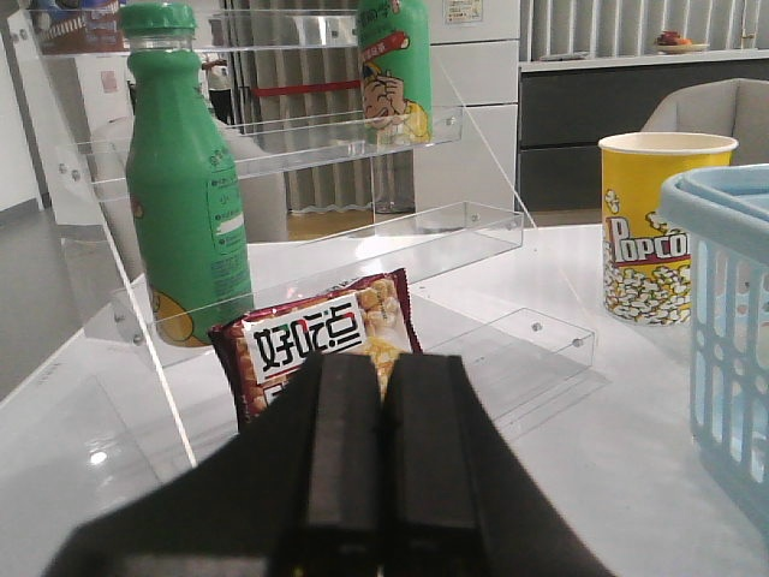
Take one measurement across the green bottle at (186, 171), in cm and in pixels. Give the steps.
Real span ≈ 6.4 cm
Edges: (126, 181), (235, 163)
Span in the image = √((235 − 126)² + (181 − 163)²) = 110 px
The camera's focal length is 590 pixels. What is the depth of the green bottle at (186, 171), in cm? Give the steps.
Depth = focal length × real span ÷ span in the image = 590 × 6.4 ÷ 110 = 34.3 cm
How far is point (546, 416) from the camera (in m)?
0.457
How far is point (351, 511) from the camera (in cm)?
7.2
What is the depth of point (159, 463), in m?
0.429
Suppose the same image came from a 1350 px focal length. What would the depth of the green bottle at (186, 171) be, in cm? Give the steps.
Depth = focal length × real span ÷ span in the image = 1350 × 6.4 ÷ 110 = 78.5 cm
